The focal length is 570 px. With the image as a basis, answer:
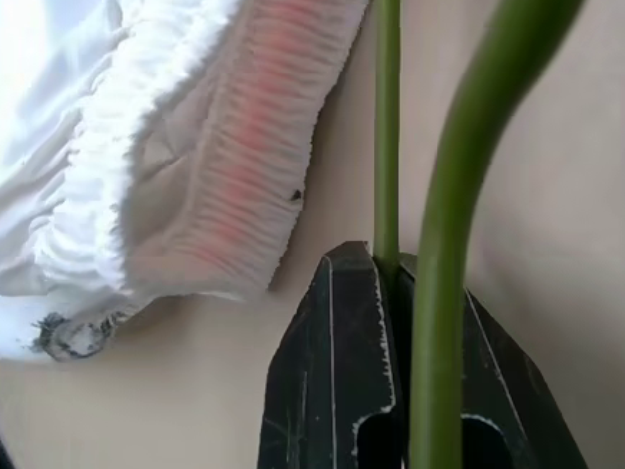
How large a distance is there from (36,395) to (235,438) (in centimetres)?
8.5

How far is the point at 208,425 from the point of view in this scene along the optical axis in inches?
5.16

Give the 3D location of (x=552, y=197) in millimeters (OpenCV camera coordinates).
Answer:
(39, -6, 90)

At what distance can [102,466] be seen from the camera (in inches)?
6.25

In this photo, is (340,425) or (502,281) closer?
(340,425)

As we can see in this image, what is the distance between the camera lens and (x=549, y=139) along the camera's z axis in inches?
3.56

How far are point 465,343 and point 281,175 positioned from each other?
0.185 ft

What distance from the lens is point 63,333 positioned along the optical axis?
0.15 meters

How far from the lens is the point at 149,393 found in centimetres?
14.5

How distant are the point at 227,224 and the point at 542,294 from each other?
0.06 meters

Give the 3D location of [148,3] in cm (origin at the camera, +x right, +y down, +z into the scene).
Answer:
(-3.1, -4.4, 11.0)

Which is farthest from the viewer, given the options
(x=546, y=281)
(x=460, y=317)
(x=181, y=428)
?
(x=181, y=428)

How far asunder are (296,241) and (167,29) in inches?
1.83

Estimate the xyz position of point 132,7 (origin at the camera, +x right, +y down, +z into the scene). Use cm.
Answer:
(-3.8, -4.8, 12.1)

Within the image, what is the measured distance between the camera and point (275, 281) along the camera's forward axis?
11.8cm

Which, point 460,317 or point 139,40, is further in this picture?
point 139,40

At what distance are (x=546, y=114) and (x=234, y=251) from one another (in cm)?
6.3

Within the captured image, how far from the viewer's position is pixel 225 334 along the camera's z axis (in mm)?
126

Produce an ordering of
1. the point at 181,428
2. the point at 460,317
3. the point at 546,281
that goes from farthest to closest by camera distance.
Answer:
1. the point at 181,428
2. the point at 546,281
3. the point at 460,317

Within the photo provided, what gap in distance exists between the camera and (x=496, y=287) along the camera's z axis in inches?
3.76

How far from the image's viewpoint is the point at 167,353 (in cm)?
14.0

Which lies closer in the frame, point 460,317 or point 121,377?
point 460,317

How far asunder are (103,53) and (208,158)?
4.0 cm
